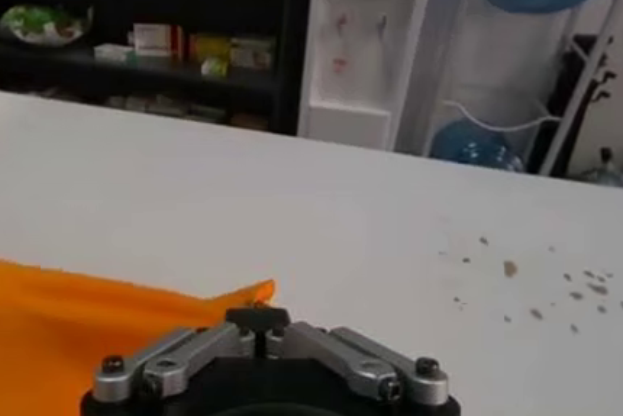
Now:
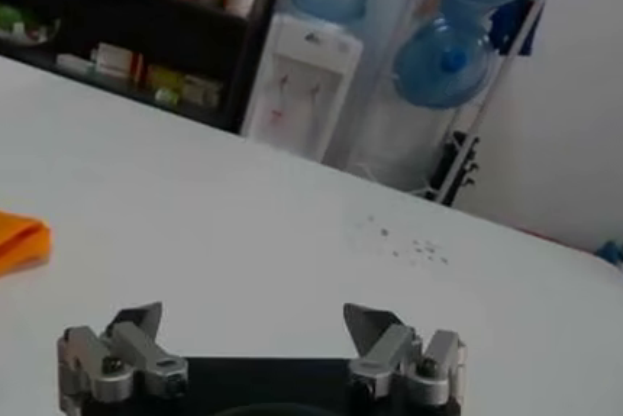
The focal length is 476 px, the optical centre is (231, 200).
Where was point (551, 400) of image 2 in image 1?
out of view
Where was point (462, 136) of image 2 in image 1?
[590, 41]
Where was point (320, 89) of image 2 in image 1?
[388, 21]
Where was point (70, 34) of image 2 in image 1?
[104, 21]
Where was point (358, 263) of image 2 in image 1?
[473, 356]
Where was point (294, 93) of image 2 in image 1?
[357, 33]
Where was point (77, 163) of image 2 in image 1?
[25, 243]
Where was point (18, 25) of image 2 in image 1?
[47, 26]
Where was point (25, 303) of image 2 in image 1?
out of view
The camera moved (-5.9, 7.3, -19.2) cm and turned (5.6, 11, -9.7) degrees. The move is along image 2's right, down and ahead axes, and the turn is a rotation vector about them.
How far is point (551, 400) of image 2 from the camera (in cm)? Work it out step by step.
In image 1: out of view, so can't triangulate
Estimated depth ~ 36.9 cm
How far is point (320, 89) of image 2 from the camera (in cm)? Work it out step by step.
In image 1: (388, 21)
Lens distortion: small
Without the rotation = (388, 21) rotated by (-5.6, -11, 9.7) degrees = (311, 98)
Parallax in x = 311 - 320 = -9 px, too small to triangulate
Estimated depth ~ 154.8 cm
